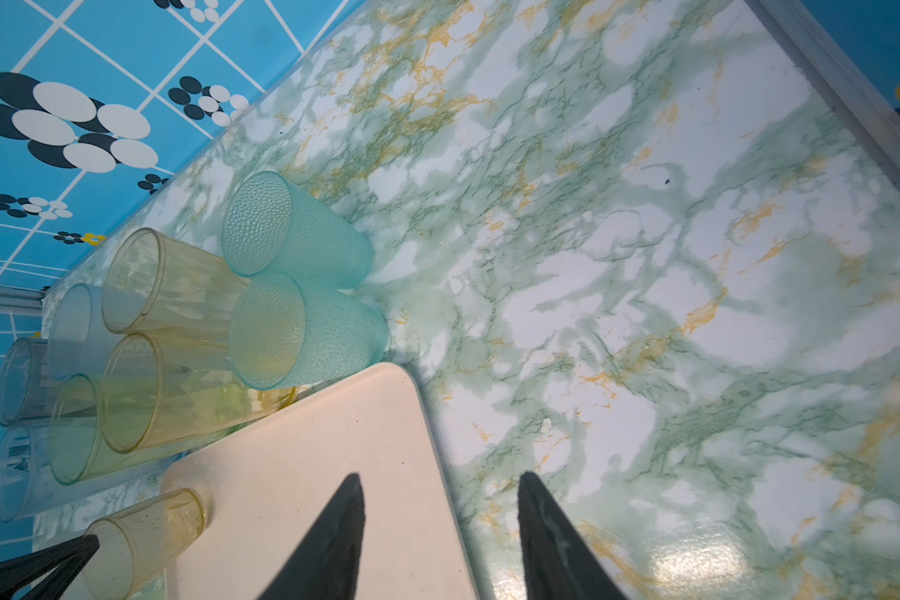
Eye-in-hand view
Operator: Along the approach vector, what's the offset from the TCP to the frosted tumbler at column 305, row 335? (Unit: centimeters) Answer in a sentence.
Robot: I'd say 12.9 centimeters.
Operator: Compute the lateral displacement of the frosted tumbler at column 305, row 335 from the center of the fingertips. (Unit: centimeters) Reply in plain English.
Robot: Roughly 8.6 centimeters to the left for the frosted tumbler at column 305, row 335.
